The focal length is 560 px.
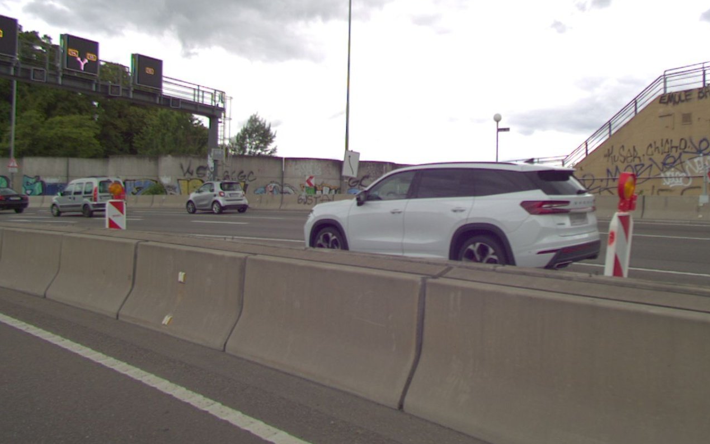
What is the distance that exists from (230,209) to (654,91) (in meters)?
18.5

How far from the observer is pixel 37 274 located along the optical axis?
8151mm

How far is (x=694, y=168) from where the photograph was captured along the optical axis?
61.6 ft

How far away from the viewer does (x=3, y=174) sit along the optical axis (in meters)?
49.6

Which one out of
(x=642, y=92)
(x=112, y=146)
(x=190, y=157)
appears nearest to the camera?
(x=642, y=92)

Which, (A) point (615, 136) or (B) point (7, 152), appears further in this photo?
(B) point (7, 152)

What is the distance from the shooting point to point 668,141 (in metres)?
19.6

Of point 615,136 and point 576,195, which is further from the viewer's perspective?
point 615,136

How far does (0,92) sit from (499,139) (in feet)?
164

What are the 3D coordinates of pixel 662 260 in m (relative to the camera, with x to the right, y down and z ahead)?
(3.22, 0.39, 5.63)

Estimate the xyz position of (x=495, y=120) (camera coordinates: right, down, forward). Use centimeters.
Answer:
(761, -533, 2921)

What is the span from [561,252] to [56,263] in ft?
21.2

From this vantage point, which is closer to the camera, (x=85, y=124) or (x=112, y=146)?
(x=85, y=124)

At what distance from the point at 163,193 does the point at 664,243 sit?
40245 millimetres

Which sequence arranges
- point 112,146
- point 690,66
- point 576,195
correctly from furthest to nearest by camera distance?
point 112,146 → point 690,66 → point 576,195

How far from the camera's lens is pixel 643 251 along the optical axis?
219 inches

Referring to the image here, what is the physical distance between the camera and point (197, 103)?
32832mm

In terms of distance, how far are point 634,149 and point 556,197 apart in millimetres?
17377

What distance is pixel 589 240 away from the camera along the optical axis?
19.0 ft

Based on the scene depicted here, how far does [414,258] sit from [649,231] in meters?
3.02

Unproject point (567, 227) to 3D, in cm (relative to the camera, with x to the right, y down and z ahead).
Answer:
(236, 6, 603)

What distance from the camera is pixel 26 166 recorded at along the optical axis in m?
47.7

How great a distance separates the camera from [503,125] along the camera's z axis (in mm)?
29116
